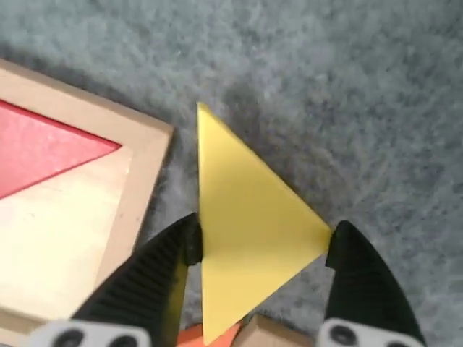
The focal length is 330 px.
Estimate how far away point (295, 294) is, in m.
0.14
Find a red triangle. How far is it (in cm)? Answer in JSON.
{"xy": [40, 147], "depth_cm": 10.5}
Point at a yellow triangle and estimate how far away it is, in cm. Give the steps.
Pixel: (262, 235)
Opposite edges: (201, 224), (323, 220)
Size in pixels = sqrt((323 - 201)^2 + (224 - 220)^2) = 122 px
True size: about 4.1 cm
Depth = focal length * true size / size in pixels = 330 * 4.1 / 122 = 11.1 cm
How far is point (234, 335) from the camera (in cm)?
14.4
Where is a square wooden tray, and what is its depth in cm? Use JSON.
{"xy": [119, 178], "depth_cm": 11.8}
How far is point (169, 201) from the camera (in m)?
0.12
